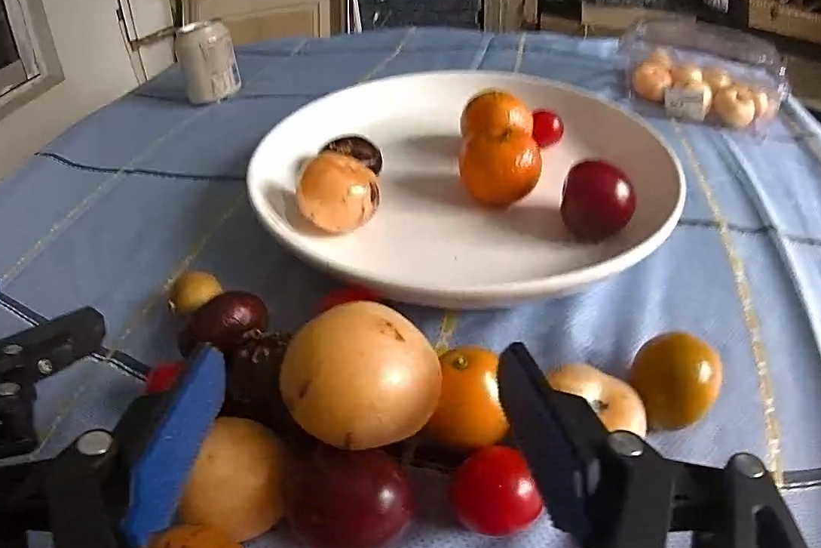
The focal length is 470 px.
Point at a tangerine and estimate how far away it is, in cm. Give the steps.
Location: (497, 167)
Edge pixels: (496, 134), (506, 206)
Size in pixels = sqrt((506 - 496)^2 + (206 - 134)^2) = 73 px
Actual size ≈ 4.0 cm
Distance from the camera = focal length * actual size / size in pixels = 470 * 4.0 / 73 = 25.8 cm
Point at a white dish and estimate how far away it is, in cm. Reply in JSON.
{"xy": [430, 244], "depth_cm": 23.7}
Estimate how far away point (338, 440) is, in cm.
11.6
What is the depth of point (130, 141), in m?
0.439
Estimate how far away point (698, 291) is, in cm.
18.9
